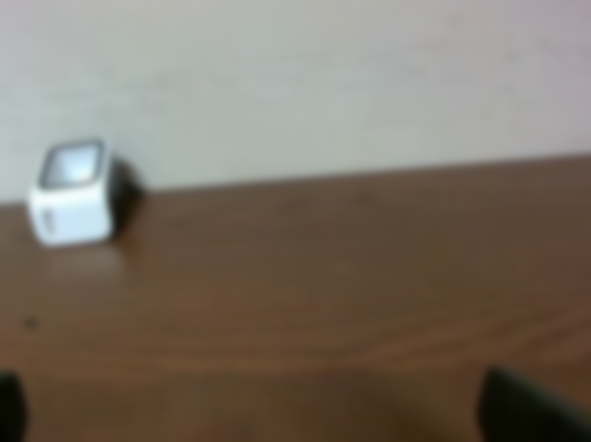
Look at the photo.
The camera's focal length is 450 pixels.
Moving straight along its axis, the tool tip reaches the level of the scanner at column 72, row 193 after 39.8 cm.
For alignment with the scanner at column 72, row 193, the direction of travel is left.
